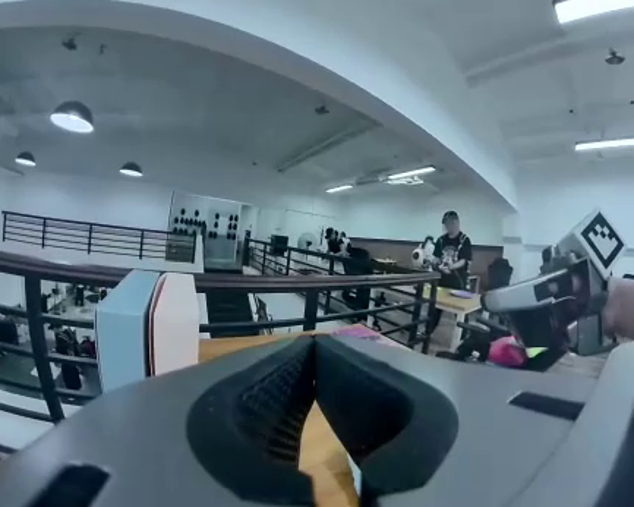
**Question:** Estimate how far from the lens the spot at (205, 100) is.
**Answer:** Its depth is about 2825 millimetres.

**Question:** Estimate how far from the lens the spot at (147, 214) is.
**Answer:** Its depth is about 4417 millimetres.

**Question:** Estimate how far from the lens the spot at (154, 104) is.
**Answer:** Its depth is about 2726 millimetres.

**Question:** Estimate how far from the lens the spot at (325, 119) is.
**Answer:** Its depth is about 3439 millimetres.

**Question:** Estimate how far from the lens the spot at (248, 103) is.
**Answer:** Its depth is about 2984 millimetres.

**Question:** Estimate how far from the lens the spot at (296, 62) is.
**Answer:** Its depth is about 909 millimetres.

